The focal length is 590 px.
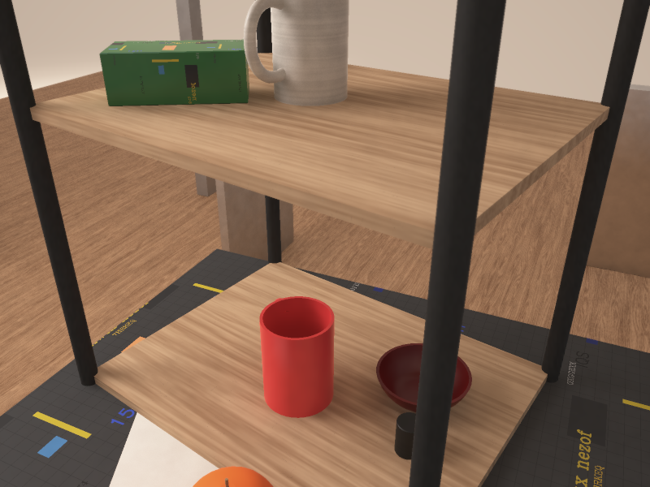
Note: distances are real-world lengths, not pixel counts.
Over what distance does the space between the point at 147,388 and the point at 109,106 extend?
29.2 cm

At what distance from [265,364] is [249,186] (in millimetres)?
254

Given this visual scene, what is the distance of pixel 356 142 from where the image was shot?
41.7cm

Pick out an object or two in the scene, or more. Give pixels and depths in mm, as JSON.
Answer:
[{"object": "box", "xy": [175, 72], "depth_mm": 490}, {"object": "cylinder", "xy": [405, 435], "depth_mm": 522}, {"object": "mug", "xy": [297, 359], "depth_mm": 546}]

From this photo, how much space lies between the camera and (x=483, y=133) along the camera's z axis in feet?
0.84

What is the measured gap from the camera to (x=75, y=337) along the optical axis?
1.983 feet

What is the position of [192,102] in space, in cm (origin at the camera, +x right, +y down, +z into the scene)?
(-11.2, -12.0, 50.3)

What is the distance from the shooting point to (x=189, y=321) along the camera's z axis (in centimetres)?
72.3

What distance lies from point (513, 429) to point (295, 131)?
35.8 centimetres

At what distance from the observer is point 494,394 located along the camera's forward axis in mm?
611

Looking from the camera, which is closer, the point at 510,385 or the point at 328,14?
the point at 328,14

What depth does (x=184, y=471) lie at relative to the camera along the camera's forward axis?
537 millimetres

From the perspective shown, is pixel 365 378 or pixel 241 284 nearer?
pixel 365 378

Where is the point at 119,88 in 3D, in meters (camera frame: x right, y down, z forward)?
(-0.172, -0.130, 0.492)

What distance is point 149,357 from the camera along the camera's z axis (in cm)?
66.2

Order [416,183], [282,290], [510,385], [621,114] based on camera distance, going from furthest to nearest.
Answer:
[282,290] > [510,385] > [621,114] > [416,183]

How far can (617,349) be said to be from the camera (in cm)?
69.2

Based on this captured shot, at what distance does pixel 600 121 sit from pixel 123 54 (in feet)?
1.29
